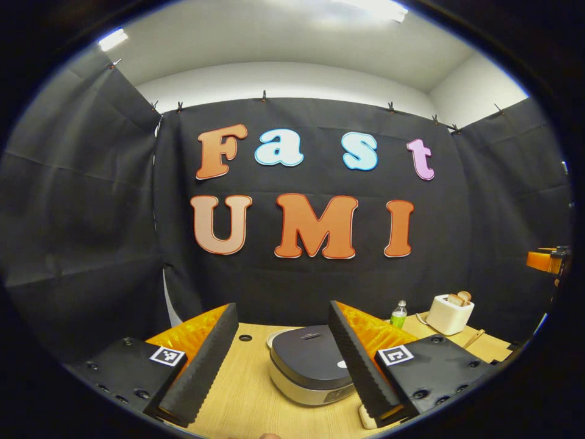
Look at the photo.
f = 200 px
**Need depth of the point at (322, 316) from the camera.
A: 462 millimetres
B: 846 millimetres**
B

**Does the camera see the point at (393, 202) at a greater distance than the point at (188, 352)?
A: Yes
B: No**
A

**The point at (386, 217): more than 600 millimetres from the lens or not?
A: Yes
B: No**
A

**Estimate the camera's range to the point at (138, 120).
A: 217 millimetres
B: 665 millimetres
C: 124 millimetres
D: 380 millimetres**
B

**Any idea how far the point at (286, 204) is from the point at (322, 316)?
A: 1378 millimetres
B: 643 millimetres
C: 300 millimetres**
B

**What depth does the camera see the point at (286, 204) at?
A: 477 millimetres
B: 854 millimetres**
B

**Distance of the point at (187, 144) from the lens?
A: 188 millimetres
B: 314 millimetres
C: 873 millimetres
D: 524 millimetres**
C

